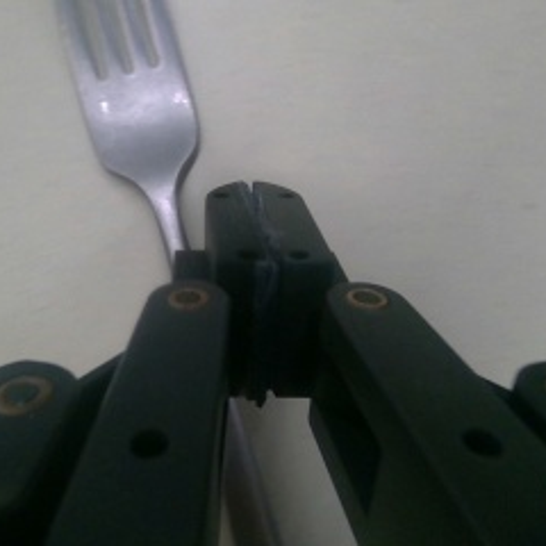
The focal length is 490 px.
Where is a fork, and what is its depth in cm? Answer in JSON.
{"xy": [137, 103], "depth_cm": 10.7}
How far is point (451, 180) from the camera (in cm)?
10.9
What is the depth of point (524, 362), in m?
0.110
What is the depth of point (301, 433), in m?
0.101
